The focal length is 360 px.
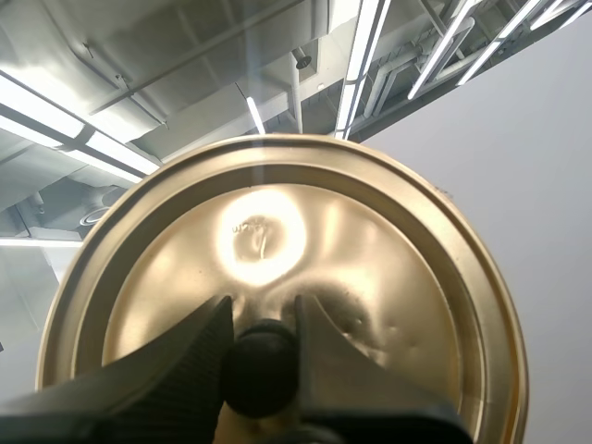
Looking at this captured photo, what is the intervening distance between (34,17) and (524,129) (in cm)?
203.9

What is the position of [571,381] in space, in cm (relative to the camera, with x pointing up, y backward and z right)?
(-18.4, -40.8, 30.7)

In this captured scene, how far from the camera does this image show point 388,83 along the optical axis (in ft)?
12.075

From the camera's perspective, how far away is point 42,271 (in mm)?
2863

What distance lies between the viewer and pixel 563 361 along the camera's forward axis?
16.37 inches

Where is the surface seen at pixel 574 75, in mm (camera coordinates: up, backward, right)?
(216, -529, 404)

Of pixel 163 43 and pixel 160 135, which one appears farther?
pixel 160 135

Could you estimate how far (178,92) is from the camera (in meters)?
2.331

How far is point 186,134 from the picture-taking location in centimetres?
312.0

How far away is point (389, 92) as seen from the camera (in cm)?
392.4

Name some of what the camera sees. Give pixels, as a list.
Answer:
- lid [370, 269]

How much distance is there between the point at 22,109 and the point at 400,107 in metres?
3.847

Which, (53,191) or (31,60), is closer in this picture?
(31,60)

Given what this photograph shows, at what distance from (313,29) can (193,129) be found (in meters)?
1.361

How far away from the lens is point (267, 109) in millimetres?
3150

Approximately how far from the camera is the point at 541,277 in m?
0.461

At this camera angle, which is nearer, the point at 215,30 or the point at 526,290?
the point at 526,290

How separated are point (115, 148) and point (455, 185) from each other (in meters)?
1.449
